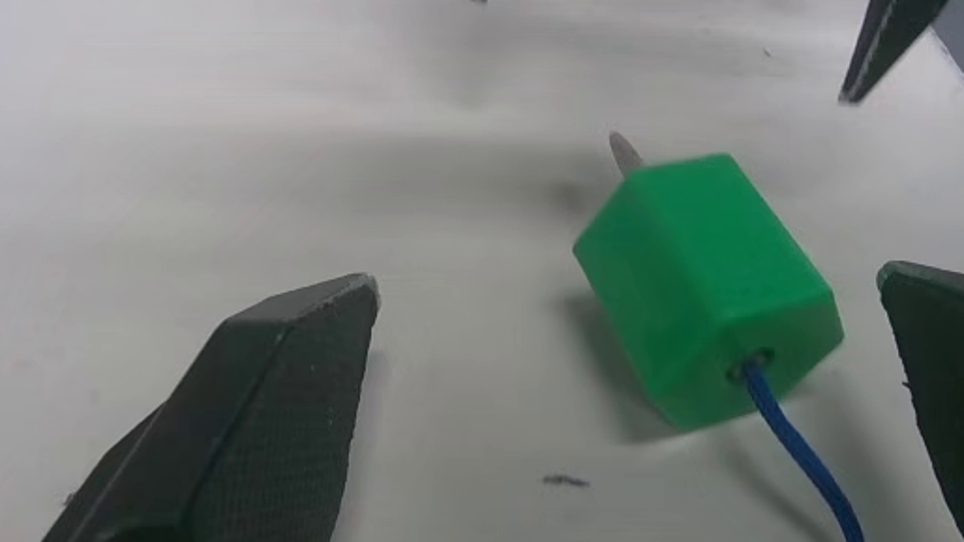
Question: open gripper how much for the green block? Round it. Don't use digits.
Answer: Three centimetres

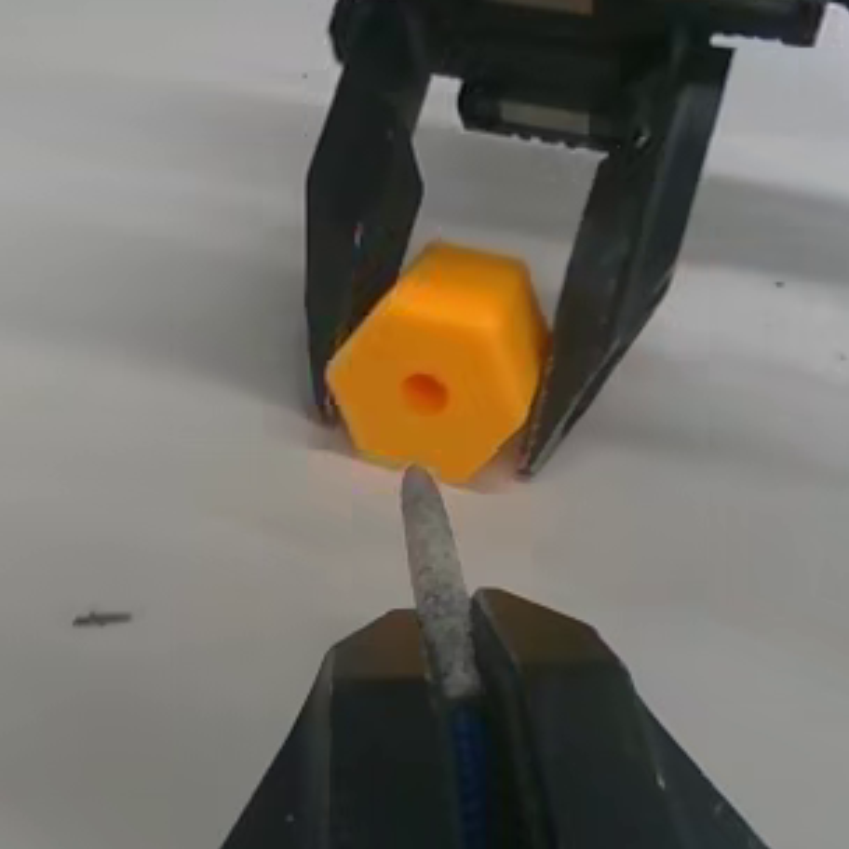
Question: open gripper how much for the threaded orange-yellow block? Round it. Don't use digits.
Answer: Four centimetres

